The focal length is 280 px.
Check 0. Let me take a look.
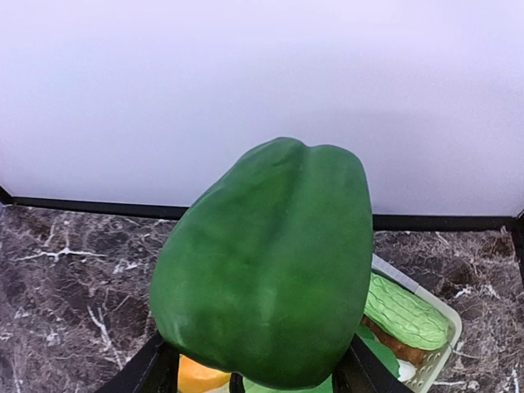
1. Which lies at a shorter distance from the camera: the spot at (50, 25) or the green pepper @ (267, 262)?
green pepper @ (267, 262)
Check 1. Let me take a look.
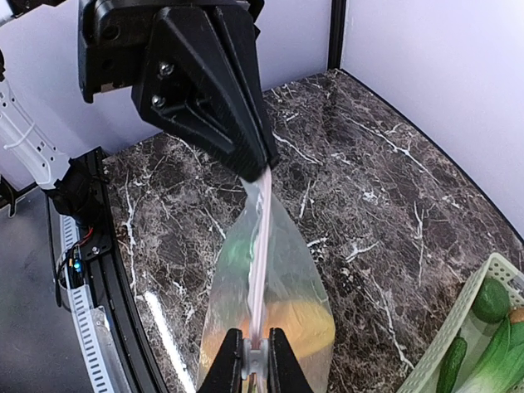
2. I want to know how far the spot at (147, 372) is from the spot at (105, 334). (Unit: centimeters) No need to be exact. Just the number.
10
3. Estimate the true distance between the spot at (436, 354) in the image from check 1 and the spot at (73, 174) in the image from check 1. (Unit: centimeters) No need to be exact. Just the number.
62
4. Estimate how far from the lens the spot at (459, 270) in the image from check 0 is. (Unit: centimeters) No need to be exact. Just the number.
31
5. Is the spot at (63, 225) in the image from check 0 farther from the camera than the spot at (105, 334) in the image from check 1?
yes
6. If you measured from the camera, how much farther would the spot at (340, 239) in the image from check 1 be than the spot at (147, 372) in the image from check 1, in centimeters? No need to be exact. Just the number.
12
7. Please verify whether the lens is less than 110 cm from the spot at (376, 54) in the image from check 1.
yes
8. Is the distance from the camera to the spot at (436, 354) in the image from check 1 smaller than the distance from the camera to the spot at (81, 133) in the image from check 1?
yes
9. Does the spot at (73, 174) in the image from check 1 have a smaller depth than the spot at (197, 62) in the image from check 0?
no
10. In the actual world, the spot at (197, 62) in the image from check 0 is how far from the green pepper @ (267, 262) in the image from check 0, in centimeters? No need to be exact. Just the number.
24
